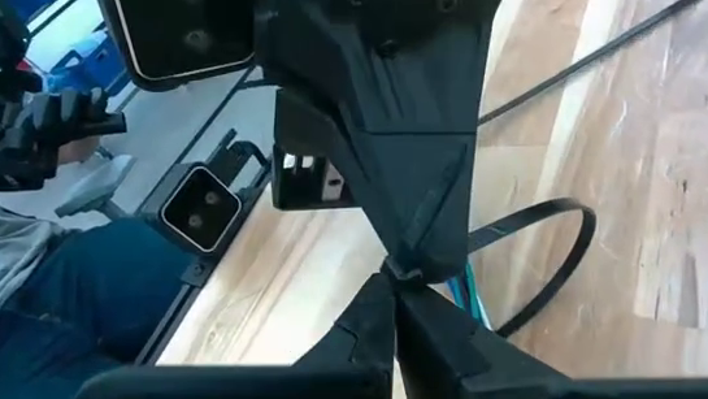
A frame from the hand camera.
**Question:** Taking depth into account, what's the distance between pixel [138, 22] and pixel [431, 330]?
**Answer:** 12.8cm

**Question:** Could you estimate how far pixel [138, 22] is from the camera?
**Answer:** 13.3cm

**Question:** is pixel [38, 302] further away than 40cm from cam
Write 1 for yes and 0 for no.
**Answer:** 1

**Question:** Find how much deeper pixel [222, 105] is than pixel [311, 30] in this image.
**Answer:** 214.2cm

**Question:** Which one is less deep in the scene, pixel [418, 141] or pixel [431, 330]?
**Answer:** Pixel [431, 330]

